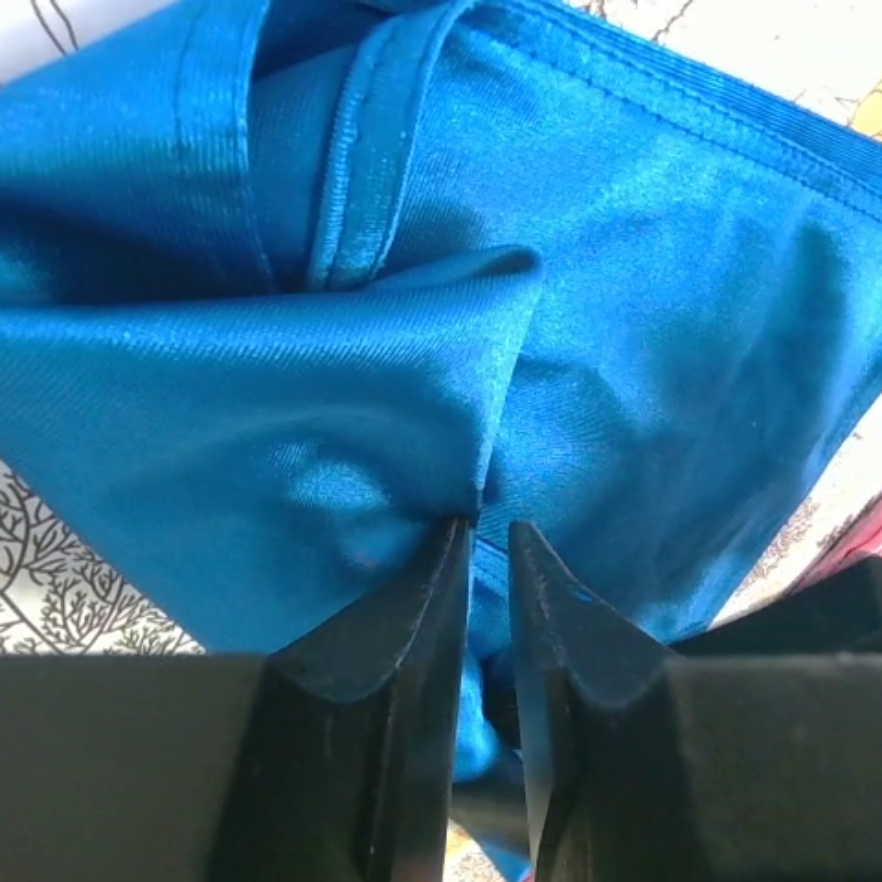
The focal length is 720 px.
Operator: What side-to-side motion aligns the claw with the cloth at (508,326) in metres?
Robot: right: 0.004
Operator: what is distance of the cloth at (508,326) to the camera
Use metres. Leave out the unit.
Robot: 0.113
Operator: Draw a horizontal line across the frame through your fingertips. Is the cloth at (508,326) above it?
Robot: yes
